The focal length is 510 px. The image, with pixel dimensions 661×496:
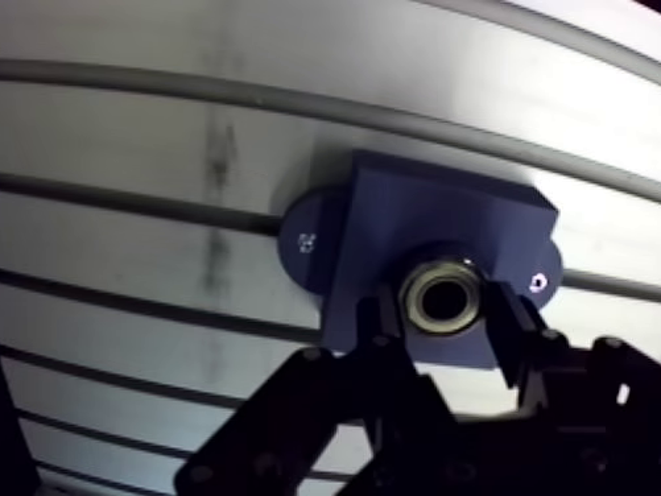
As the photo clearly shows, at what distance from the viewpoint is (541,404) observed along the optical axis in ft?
0.342

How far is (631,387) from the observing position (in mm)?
110

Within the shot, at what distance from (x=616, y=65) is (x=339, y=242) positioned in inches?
5.28

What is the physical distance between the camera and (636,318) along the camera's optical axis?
0.728ft

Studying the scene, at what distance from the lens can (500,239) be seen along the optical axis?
0.577 ft

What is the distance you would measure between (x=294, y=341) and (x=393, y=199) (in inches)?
3.54

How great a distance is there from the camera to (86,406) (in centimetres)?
24.9

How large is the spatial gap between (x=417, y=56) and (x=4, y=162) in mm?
176

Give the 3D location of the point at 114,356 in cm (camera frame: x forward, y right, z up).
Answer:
(23.1, -10.8, -5.4)

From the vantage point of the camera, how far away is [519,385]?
0.459 feet

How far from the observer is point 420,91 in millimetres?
175

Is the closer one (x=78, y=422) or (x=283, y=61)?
(x=283, y=61)

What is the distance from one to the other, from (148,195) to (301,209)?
6.6 centimetres

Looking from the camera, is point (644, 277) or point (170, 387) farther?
point (170, 387)

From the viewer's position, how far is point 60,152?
0.184m

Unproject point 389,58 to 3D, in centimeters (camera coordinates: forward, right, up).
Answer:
(17.0, 2.1, 6.7)

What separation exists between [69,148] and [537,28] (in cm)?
19.0

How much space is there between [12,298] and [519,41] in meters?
0.255

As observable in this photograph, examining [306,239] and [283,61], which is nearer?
[283,61]

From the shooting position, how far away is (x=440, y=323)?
17.6cm

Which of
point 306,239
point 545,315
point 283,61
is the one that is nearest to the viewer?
point 283,61

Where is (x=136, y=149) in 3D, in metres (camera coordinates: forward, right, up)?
(0.184, -0.075, 0.038)

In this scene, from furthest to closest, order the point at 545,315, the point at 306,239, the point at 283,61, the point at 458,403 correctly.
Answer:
the point at 458,403 → the point at 545,315 → the point at 306,239 → the point at 283,61
